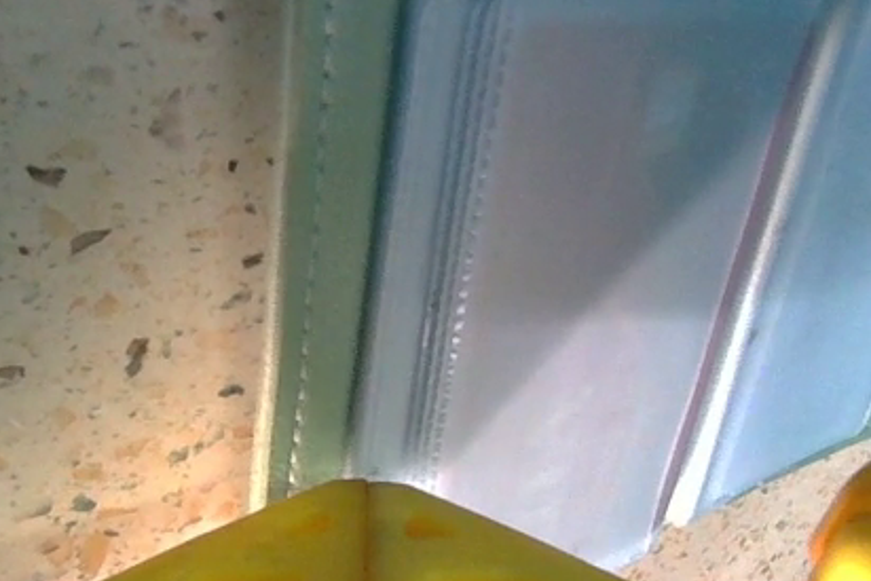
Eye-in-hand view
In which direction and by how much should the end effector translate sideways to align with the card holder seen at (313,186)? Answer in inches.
left: 0.2 inches

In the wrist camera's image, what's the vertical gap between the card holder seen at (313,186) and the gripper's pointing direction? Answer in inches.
up: 1.5 inches

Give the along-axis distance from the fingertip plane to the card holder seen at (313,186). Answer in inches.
~0.3 inches

